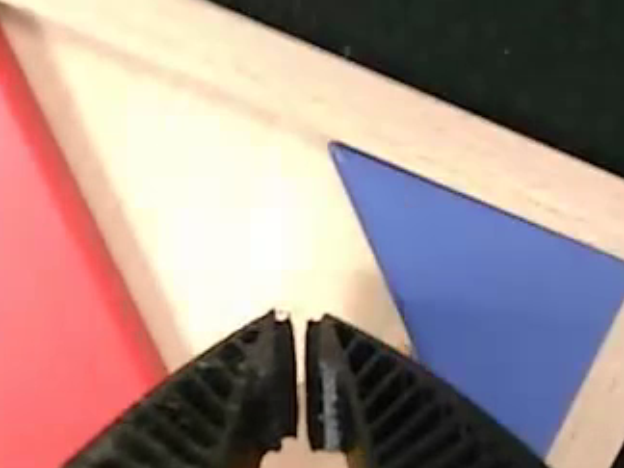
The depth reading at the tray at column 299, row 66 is 12.9 cm.
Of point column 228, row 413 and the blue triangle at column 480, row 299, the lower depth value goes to point column 228, row 413.
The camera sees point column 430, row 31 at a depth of 13.0 cm.
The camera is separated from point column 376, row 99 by 12.9 cm.
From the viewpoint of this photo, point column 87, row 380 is 13.8 cm away.
